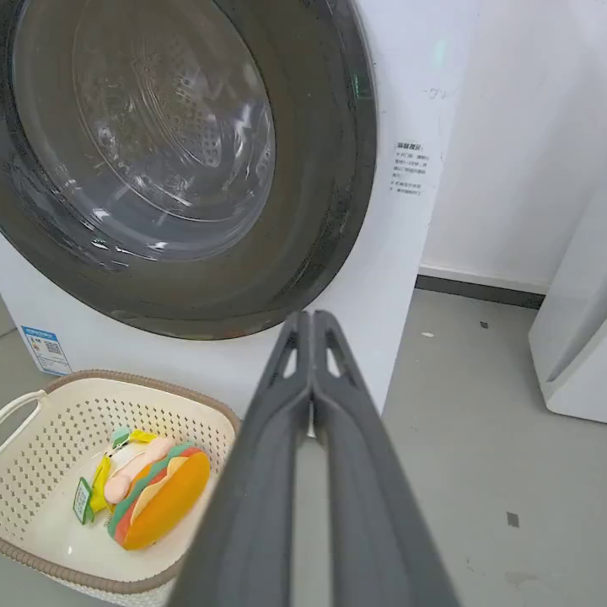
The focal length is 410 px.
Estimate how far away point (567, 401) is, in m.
0.71
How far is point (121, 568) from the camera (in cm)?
50.3
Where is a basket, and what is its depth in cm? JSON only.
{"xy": [18, 483], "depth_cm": 52.8}
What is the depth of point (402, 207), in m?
0.40
